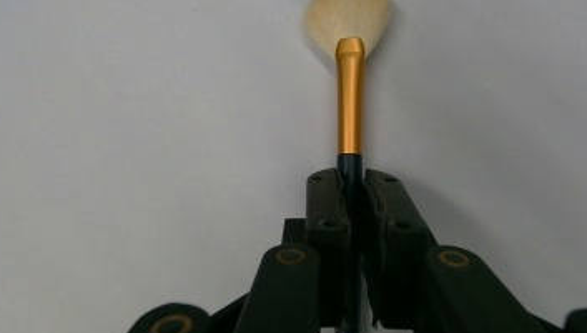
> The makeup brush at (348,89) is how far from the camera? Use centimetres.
9.0 centimetres.
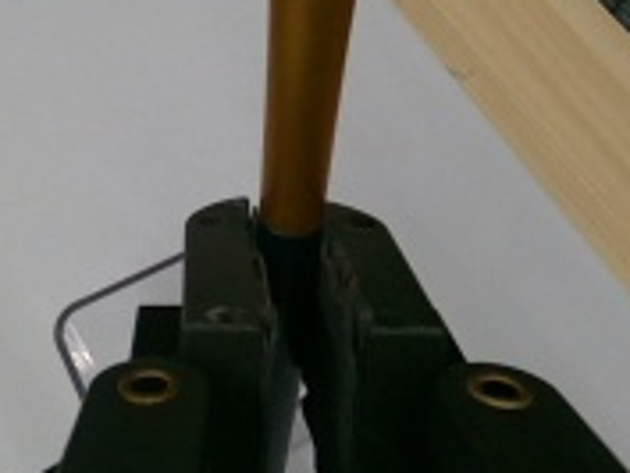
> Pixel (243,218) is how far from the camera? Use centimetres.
10.3 centimetres.
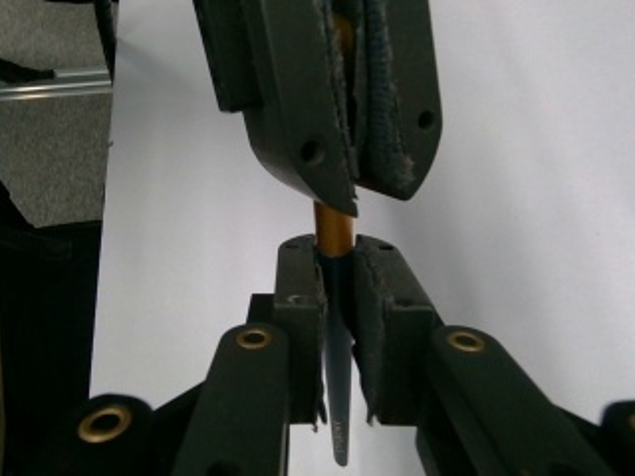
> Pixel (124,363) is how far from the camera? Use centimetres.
19.8 centimetres.
